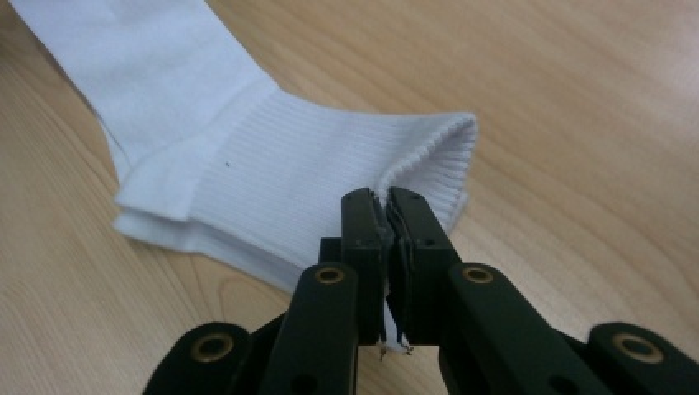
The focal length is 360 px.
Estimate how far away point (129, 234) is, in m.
0.161
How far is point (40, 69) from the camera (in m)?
0.222
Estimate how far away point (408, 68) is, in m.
0.194
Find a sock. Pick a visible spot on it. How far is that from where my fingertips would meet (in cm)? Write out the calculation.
Where the fingertips would meet: at (376, 224), depth ≈ 11.2 cm
Sock: at (159, 74), depth ≈ 18.8 cm
Ahead = object depth - fingertip depth = 18.8 - 11.2 = 7.6 cm
Right of the fingertips ≈ -10.9 cm
Down from the fingertips ≈ -7.4 cm
Straight-line distance = √(ahead² + right² + down²) = √(7.6² + (-10.9)² + (-7.4)²) = 15.2 cm
